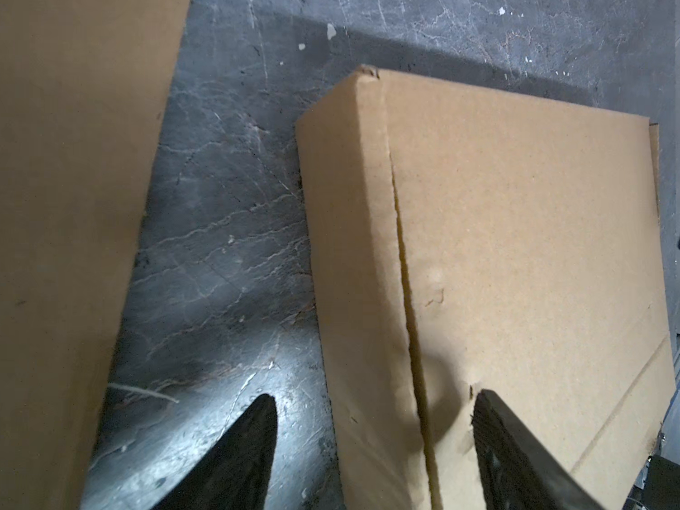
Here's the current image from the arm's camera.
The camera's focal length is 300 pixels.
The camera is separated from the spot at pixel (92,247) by 3.7 in.
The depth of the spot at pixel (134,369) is 4.1 in.
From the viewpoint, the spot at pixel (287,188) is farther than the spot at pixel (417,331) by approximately 1.3 in.
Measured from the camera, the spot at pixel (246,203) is 4.6 in away.
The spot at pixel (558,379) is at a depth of 5.2 in.
